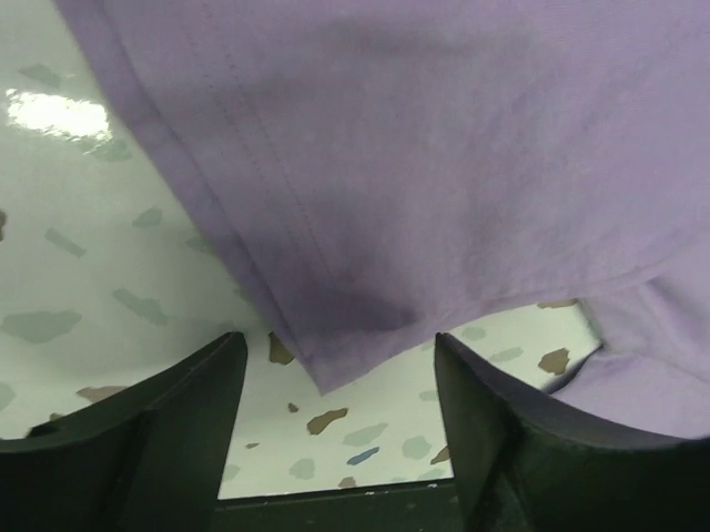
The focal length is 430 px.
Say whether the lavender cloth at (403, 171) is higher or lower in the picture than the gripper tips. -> Higher.
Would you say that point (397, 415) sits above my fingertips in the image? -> No.
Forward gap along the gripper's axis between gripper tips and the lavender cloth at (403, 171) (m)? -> 0.030 m.
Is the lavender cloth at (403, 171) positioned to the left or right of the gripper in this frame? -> Right.
